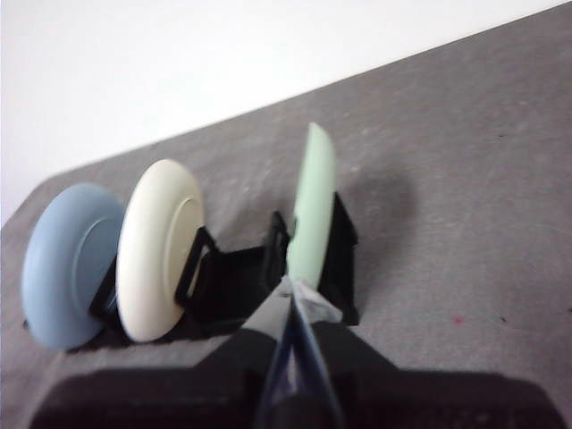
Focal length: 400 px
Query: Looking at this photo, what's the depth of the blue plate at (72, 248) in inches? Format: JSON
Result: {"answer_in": 16.6}
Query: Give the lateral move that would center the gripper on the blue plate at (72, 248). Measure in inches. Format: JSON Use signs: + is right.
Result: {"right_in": -9.0}
